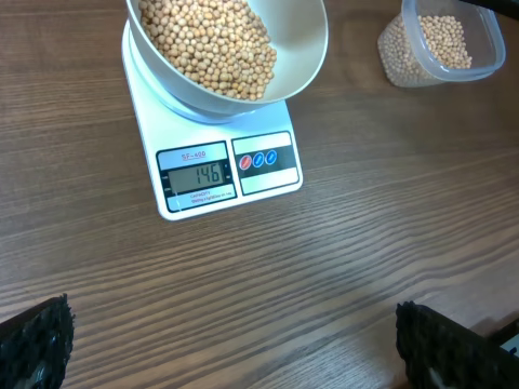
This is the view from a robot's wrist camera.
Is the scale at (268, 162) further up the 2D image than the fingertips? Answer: yes
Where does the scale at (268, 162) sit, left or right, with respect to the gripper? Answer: right
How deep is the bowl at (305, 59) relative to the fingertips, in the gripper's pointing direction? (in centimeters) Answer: 25
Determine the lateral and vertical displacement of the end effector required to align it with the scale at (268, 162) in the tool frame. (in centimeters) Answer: right 2 and down 5
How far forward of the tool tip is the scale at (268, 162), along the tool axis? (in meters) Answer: 0.26
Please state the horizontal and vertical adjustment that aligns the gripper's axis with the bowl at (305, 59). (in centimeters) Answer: right 5 and up 4
